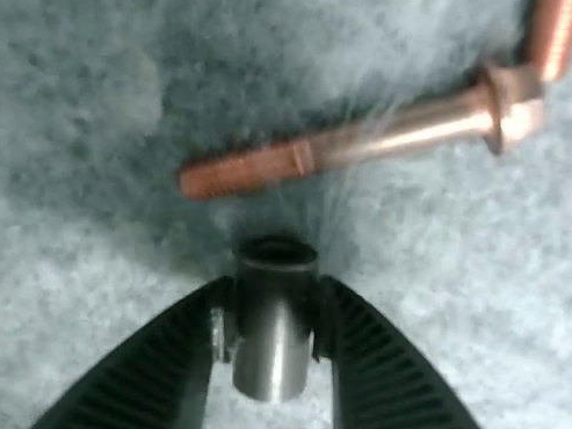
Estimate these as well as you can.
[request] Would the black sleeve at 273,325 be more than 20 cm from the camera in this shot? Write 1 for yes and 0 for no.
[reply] 0
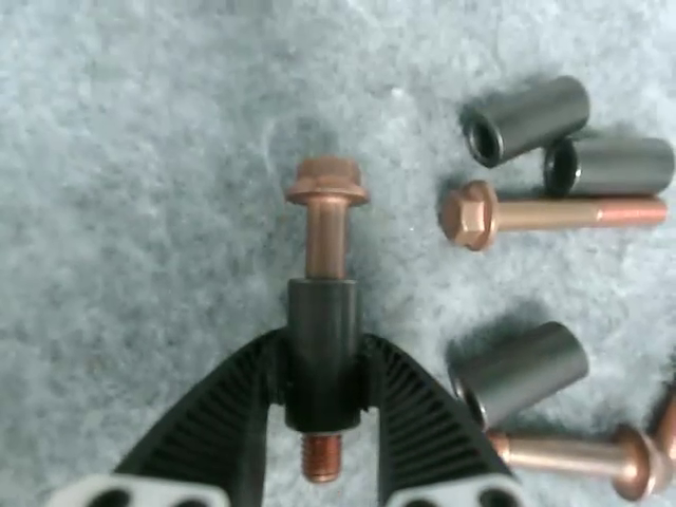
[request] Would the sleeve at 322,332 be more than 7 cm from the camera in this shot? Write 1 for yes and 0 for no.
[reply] 1
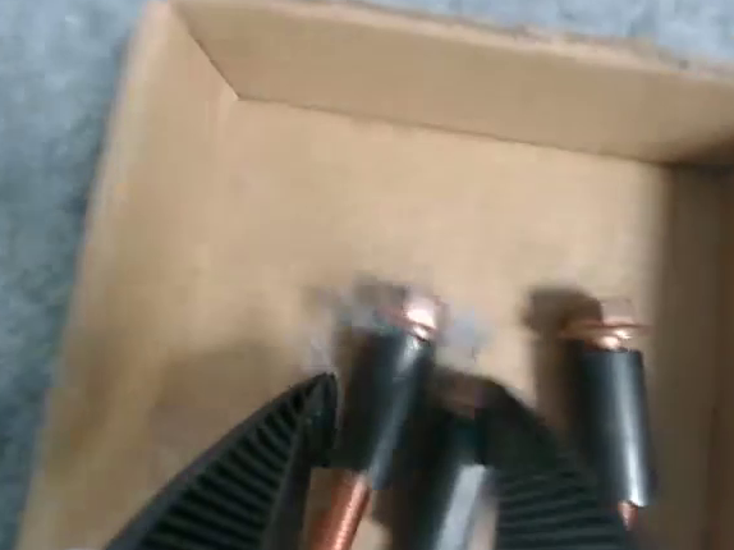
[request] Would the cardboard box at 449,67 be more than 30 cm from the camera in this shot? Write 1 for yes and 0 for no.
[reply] 0
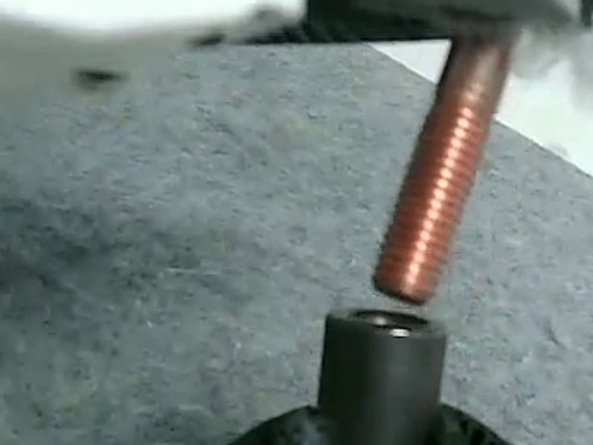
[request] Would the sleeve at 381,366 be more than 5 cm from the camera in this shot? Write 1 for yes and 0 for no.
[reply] 1
